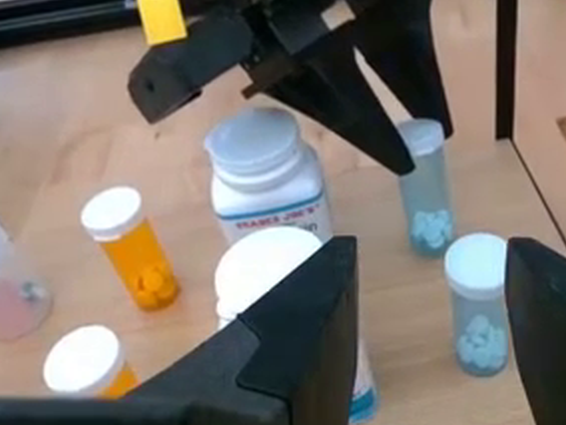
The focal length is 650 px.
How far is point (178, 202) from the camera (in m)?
0.44
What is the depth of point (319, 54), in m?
0.25
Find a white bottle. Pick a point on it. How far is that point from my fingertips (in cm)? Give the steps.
Where the fingertips would meet: pixel (429, 274), depth ≈ 11.0 cm
White bottle: pixel (270, 182), depth ≈ 26.9 cm
Ahead = object depth - fingertip depth = 26.9 - 11.0 = 15.9 cm
Right of the fingertips ≈ -5.1 cm
Down from the fingertips ≈ -1.0 cm
Total distance = sqrt(ahead^2 + right^2 + down^2) = sqrt(15.9^2 + (-5.1)^2 + (-1.0)^2) = 16.7 cm
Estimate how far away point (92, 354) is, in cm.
22.5
